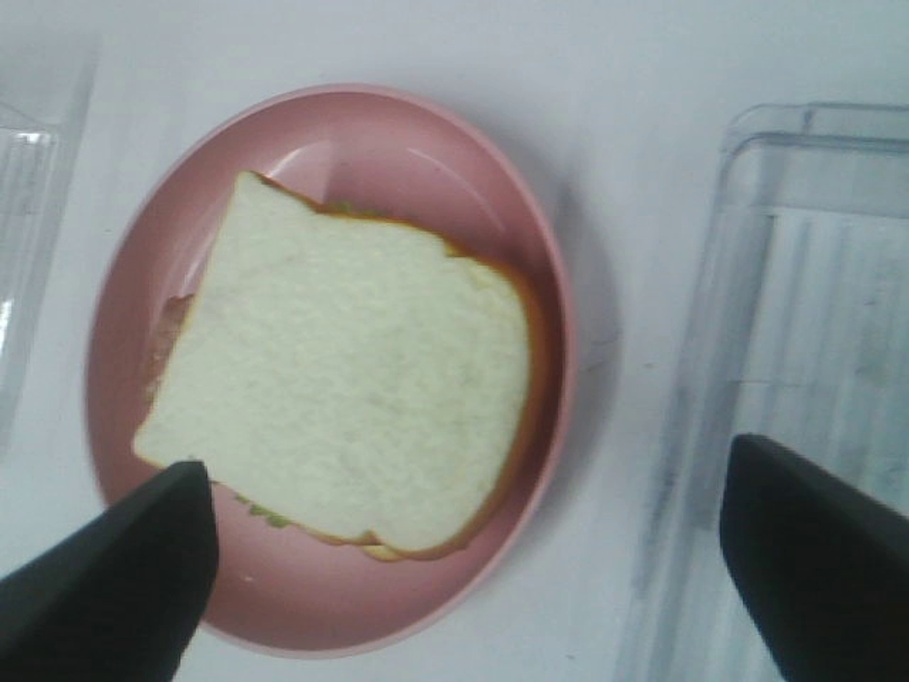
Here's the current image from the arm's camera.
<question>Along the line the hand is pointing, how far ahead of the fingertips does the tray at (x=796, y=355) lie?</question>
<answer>about 0.108 m</answer>
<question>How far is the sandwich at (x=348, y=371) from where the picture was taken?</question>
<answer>about 0.229 m</answer>
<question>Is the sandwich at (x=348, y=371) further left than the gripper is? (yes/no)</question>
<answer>yes</answer>
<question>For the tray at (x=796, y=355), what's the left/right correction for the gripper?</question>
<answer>right: 0.113 m</answer>
